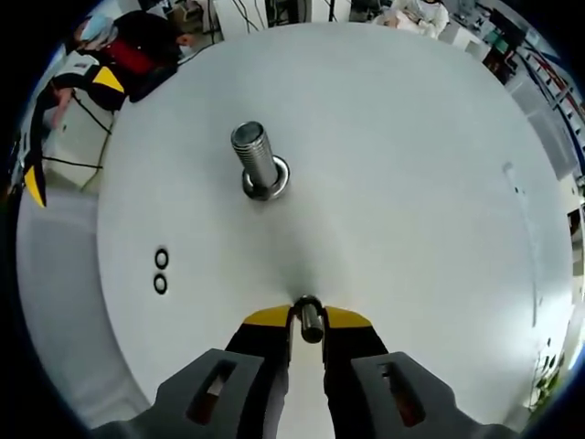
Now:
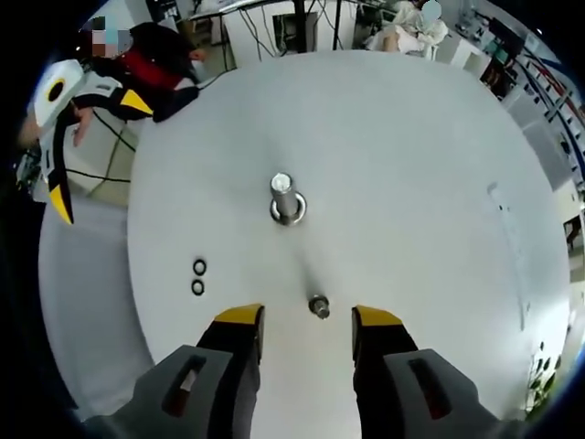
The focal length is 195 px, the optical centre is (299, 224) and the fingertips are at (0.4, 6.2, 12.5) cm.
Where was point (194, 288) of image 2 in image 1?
[156, 285]
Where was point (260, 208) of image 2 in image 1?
[234, 184]
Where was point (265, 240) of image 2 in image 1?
[239, 223]
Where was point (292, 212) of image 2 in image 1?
[271, 181]
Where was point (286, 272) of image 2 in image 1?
[263, 260]
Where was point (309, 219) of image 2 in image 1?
[293, 191]
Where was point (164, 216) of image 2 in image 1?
[131, 200]
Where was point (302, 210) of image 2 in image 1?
[283, 179]
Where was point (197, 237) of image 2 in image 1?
[166, 223]
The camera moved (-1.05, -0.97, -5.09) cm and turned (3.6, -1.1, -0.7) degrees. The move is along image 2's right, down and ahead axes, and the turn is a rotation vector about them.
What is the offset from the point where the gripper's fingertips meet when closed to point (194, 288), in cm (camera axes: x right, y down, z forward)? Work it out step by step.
In image 1: (156, 285)
Lens distortion: too large to triangulate
Estimated depth ~ 18.9 cm
Right of the camera ~ -11.9 cm
Down from the camera ~ 7.3 cm
Offset = (right, down, depth) - fingertips = (-11.9, 7.3, 18.9) - (0.4, 6.2, 12.5) = (-12.3, 1.1, 6.4) cm
If I closed now, would that point be between the fingertips? no
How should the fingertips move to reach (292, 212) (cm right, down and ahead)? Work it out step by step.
In image 1: (271, 181)
Lens distortion: small
Without the rotation = (271, 181) rotated by (-3.6, 1.1, 0.7) degrees = (276, 193)
Disparity in y = 193 - 212 = -19 px
Pixels from centre = 193 - 224 = -31 px
Depth = (focal length * move down - pixels from centre * move ahead) / disparity = (195 * (-0.97) - (-31) * (-5.09)) / (-19) = (-189.15 - 157.79) / (-19) = -346.94 / (-19) = 18.3 cm
Right of the camera = (x - centre x) * depth / focal length = (292 - 299) * 18.3 / 195 = -0.7 cm
Down from the camera = (y - centre y) * depth / focal length = (212 - 224) * 18.3 / 195 = -1.1 cm
Offset = (right, down, depth) - fingertips = (-0.7, -1.1, 18.3) - (0.4, 6.2, 12.5) = (-1.1, -7.3, 5.8) cm
If I closed now, would that point be between the fingertips? no
